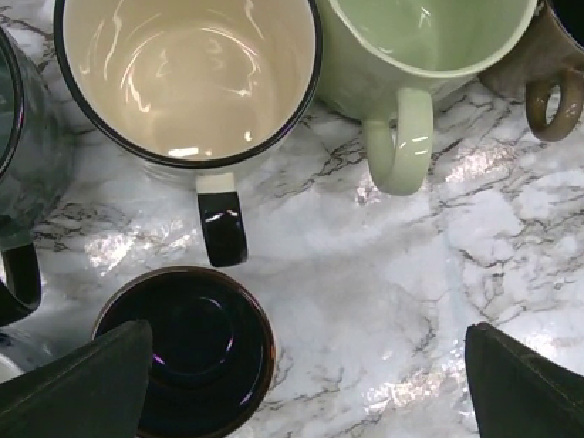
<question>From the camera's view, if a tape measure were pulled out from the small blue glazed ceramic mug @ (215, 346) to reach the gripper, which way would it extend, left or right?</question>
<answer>right</answer>
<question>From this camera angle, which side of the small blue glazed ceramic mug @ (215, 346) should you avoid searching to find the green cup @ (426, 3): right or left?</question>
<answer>left</answer>
